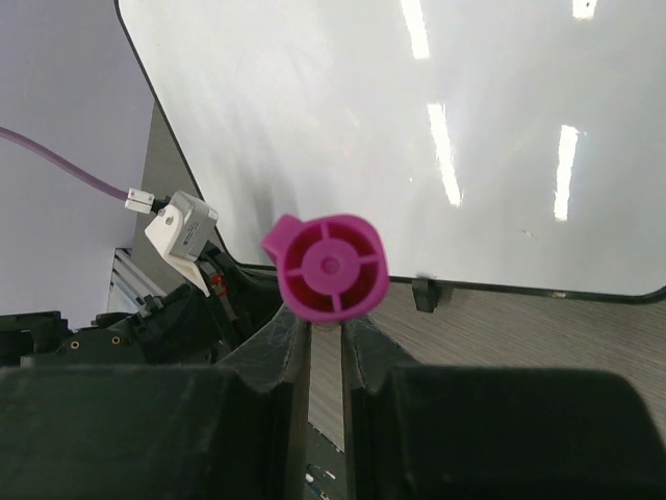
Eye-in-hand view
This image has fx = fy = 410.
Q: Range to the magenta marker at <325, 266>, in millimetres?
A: 69
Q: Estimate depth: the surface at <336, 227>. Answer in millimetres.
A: 71
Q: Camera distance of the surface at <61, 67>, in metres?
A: 0.659
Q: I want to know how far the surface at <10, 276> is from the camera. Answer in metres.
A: 0.710
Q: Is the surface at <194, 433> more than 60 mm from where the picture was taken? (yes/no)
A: no
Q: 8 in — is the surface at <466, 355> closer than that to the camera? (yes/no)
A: no
